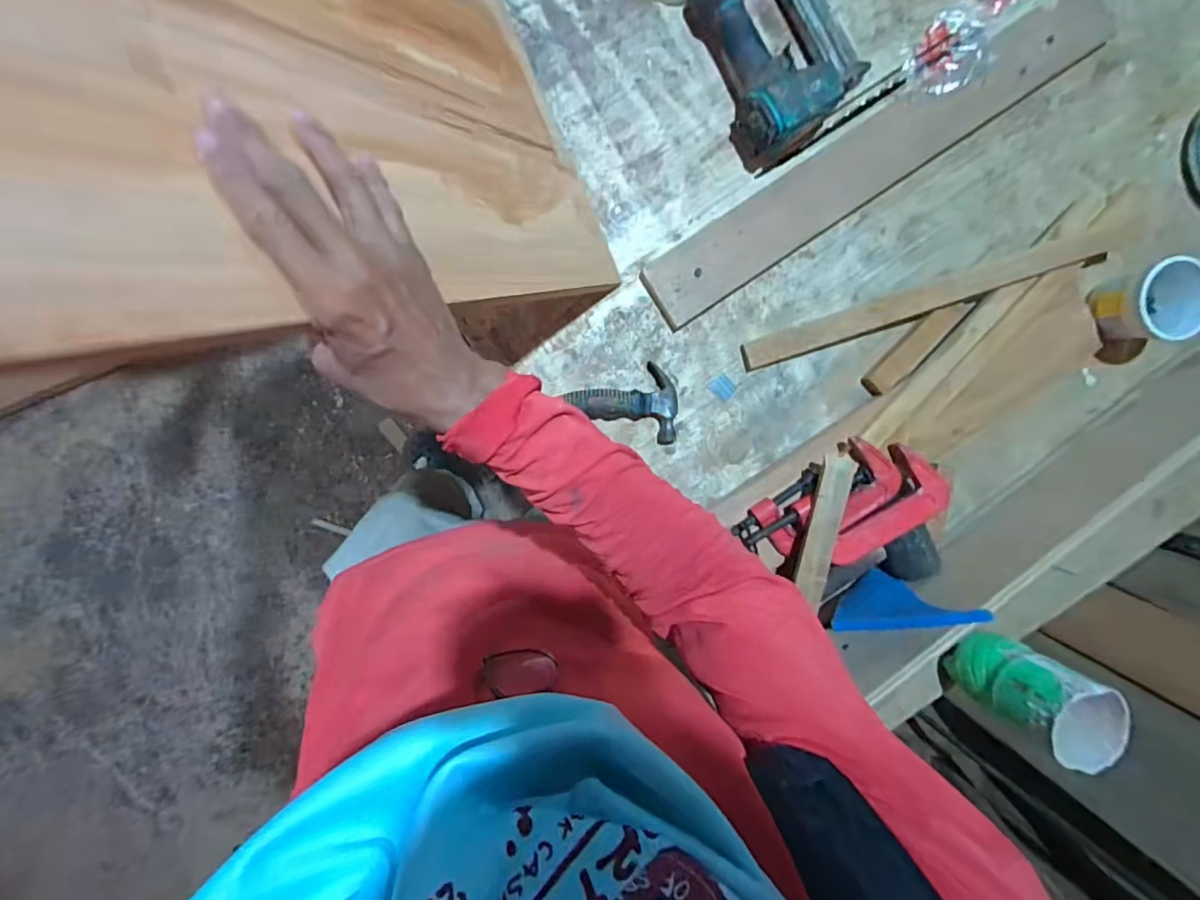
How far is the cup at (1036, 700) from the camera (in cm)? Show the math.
Edge pixels: (944, 656), (1128, 747)
True size ~ 23.7 cm
Apparent size = sqrt((1128 - 944)**2 + (747 - 656)**2) = 205 px
Focal length ~ 510 px
Depth = focal length * true size / apparent size = 510 * 23.7 / 205 = 59.0 cm
